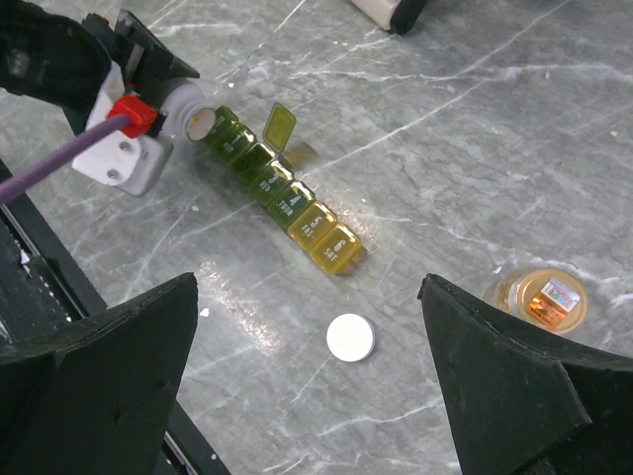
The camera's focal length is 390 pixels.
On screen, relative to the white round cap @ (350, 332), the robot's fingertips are higher.
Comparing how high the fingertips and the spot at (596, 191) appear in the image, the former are lower.
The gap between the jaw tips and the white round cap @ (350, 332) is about 18.7 cm.
